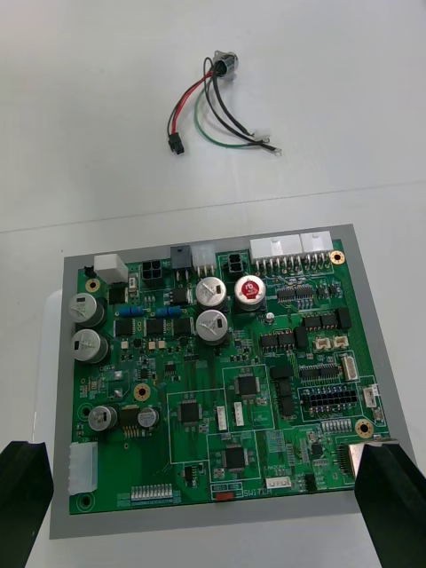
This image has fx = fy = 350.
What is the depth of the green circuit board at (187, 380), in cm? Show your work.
Real span: about 17.3 cm
Endpoints: (73, 392), (371, 362)
Apparent span = sqrt((371 - 73)^2 + (392 - 362)^2) = 300 px
Depth = focal length * real span / apparent span = 350 * 17.3 / 300 = 20.2 cm
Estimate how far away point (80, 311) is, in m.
0.21
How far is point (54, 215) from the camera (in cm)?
41.8
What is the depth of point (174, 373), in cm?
20.4
